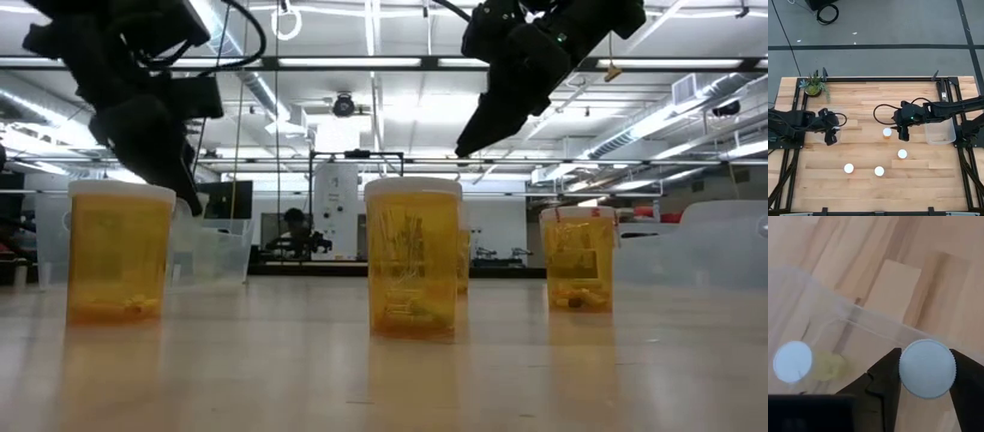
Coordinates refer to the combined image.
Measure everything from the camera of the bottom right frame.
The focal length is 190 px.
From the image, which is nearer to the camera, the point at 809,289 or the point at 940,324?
the point at 940,324

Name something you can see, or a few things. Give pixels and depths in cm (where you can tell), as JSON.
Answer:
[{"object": "bottle", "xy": [926, 367], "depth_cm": 8.8}, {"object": "clear bin", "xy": [787, 305]}]

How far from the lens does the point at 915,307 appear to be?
0.634 ft

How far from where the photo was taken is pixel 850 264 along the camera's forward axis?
0.221 m

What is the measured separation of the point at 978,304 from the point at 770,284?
22.5 centimetres

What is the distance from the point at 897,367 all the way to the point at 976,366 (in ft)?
0.112

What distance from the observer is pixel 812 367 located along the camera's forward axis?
13.3 cm

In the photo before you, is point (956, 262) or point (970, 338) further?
point (956, 262)

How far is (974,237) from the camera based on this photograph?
19.8 cm

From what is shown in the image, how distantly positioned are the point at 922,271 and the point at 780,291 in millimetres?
155

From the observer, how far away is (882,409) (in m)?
0.064

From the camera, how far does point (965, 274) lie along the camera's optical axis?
19.0 cm

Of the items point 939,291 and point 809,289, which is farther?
point 809,289

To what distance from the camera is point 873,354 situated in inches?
7.49

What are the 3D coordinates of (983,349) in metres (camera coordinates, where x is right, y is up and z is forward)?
(0.101, -0.023, 0.169)

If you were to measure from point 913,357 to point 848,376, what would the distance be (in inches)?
4.49

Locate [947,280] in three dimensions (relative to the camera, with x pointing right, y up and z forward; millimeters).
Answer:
(74, 46, 193)

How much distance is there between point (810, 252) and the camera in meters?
0.237
